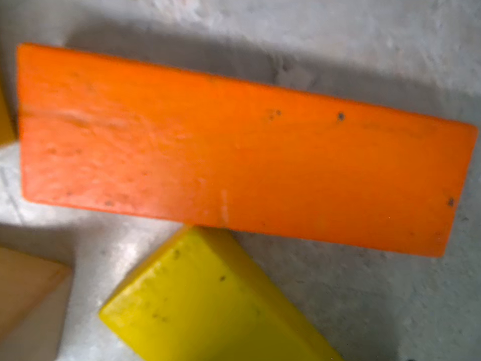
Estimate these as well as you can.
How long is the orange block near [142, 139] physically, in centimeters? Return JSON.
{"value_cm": 8.9}
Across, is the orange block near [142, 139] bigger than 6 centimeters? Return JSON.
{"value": false}
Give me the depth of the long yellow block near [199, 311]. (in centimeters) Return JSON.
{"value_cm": 7.5}
